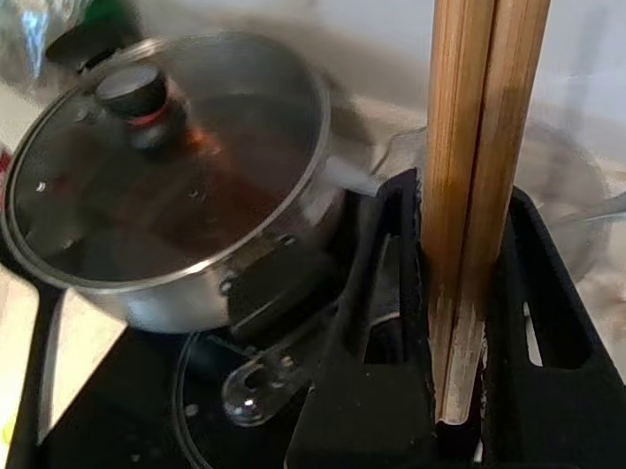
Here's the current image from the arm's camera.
Prompt: How far does the camera sit from the wooden chopsticks seen at <486, 68>?
A. 0.083 meters B. 0.177 meters C. 0.379 meters D. 0.039 meters
Response: A.

Prompt: Estimate, in the real 3D scene, the distance from the surface at <217, 1> to the surface at <286, 29>.
A. 0.043 meters B. 0.078 meters
Response: B.

Prompt: camera to the surface at <217, 1> distance pls
A. 0.564 meters B. 0.274 meters
Response: A.

Prompt: Is the surface at <339, 201> out past 0.31 meters from the camera?
A. No B. Yes
Response: B.

Prompt: distance the surface at <14, 359> and the wooden chopsticks seen at <486, 68>
A. 0.275 meters B. 0.546 meters C. 1.083 meters
Response: B.

